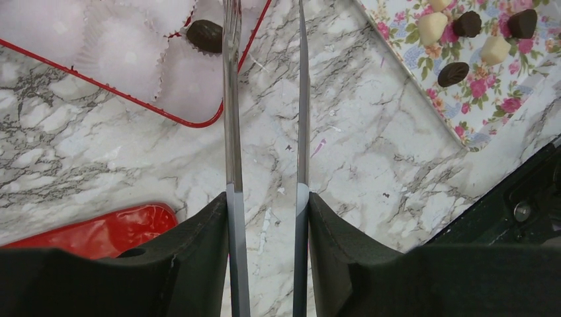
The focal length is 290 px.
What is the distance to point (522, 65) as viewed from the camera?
371 millimetres

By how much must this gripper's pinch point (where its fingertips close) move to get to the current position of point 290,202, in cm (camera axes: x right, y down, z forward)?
(1.5, 2.6, 16.7)

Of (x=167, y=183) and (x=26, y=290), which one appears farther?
(x=167, y=183)

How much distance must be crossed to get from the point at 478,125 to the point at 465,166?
0.055 meters

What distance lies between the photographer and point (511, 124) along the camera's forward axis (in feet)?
1.257

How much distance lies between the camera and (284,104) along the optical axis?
0.982 feet

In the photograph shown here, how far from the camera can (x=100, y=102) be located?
25.6 centimetres

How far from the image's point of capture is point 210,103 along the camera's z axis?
0.904ft

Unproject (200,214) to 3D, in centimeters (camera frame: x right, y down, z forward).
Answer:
(-3.2, 2.0, 11.1)

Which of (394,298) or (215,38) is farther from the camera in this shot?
(215,38)

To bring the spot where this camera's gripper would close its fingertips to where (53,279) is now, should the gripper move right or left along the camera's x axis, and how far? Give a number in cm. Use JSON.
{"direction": "left", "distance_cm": 2.0}

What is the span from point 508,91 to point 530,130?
7.3 cm

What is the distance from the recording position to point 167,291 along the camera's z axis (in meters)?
0.058

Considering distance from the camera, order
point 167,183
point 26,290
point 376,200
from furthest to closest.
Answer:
point 376,200, point 167,183, point 26,290

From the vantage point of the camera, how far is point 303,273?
0.391ft

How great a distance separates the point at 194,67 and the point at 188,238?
22.0 cm

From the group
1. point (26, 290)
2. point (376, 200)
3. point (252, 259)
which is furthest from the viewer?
point (376, 200)

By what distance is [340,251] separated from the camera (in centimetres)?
7.4

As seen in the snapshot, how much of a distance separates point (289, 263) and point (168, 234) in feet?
0.843

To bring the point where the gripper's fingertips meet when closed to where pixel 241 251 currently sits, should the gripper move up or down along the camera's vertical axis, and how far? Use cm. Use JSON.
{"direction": "down", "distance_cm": 1.9}

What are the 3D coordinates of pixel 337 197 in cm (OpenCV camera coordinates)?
(6.2, 4.2, 33.0)

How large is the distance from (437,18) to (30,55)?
36.9 cm

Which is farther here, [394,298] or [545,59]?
[545,59]

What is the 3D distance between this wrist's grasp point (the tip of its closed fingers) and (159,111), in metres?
0.126

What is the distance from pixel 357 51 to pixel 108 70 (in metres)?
0.242

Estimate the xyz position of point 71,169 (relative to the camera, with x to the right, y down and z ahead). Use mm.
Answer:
(-192, 7, 257)

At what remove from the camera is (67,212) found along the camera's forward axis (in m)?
0.261
